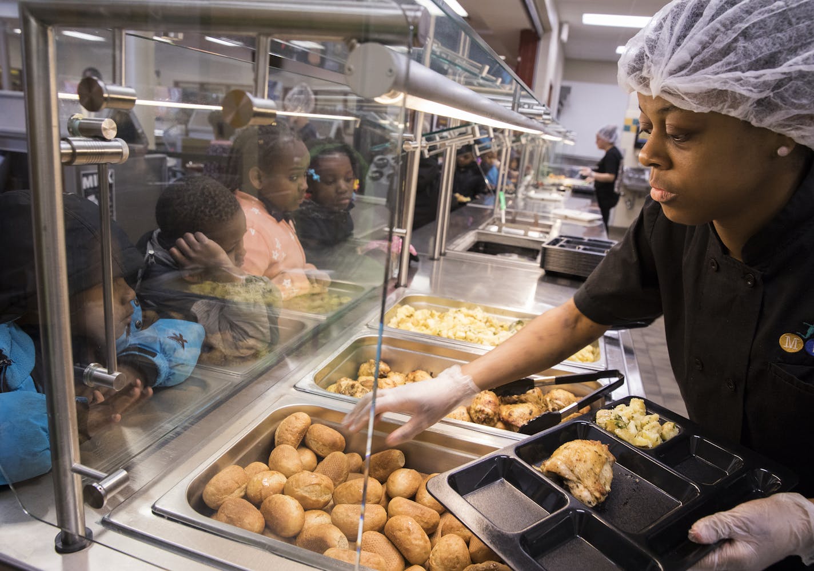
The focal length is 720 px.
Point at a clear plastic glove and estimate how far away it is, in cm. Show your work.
Pixel: (415, 403)
Opposite edges: (345, 427), (475, 384)
Size in the image = √((475 - 345)² + (427 - 384)²) = 137 px
Actual size ≈ 17.2 cm
Distance from the camera = focal length · actual size / size in the image = 720 · 17.2 / 137 = 90.4 cm
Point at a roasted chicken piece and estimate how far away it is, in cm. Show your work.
Pixel: (583, 469)
Opposite edges: (554, 451), (610, 487)
Size in the image = √((610 - 554)² + (487 - 451)²) = 67 px
Actual size ≈ 7.2 cm
Distance from the camera = focal length · actual size / size in the image = 720 · 7.2 / 67 = 77.4 cm
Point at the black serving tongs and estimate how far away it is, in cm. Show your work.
Pixel: (559, 380)
Opposite edges: (497, 395), (623, 380)
Size in the image = √((623 - 497)² + (395 - 380)²) = 127 px
Actual size ≈ 19.8 cm
Distance from the camera = focal length · actual size / size in the image = 720 · 19.8 / 127 = 112.3 cm
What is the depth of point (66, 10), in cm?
54.9
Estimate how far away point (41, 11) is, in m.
0.549
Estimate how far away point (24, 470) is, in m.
0.683
